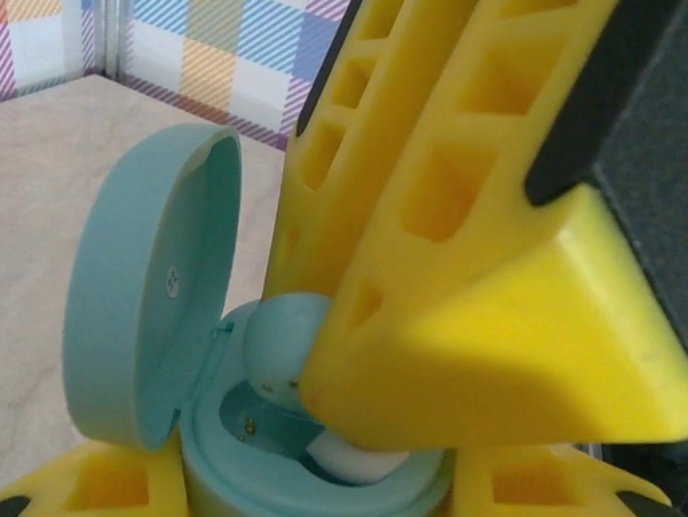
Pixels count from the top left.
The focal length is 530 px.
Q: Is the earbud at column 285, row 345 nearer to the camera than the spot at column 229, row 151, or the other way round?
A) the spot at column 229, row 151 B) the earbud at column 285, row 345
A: B)
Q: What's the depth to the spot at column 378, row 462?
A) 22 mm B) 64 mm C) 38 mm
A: B)
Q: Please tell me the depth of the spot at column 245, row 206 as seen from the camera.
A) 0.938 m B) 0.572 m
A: B)
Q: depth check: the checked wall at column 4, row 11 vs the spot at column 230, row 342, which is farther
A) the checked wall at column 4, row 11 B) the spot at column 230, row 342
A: A)
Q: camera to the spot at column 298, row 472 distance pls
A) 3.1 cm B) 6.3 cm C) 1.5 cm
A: B)
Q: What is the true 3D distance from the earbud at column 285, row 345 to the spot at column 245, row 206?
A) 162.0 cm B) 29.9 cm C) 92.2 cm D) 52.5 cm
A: D)
